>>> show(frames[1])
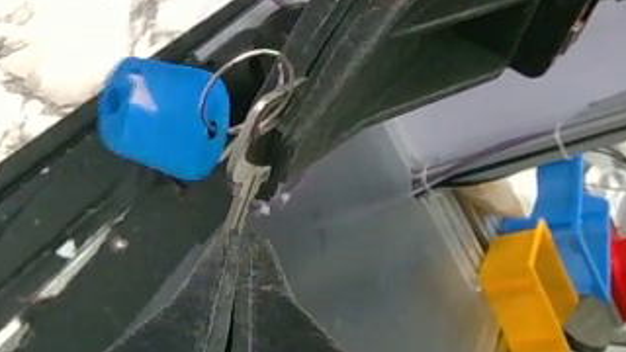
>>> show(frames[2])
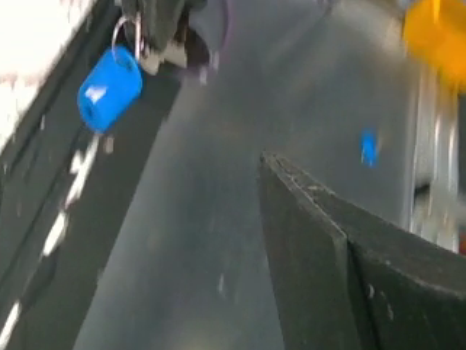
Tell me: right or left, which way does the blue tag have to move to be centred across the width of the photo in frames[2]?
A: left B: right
B
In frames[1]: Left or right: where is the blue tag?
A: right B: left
B
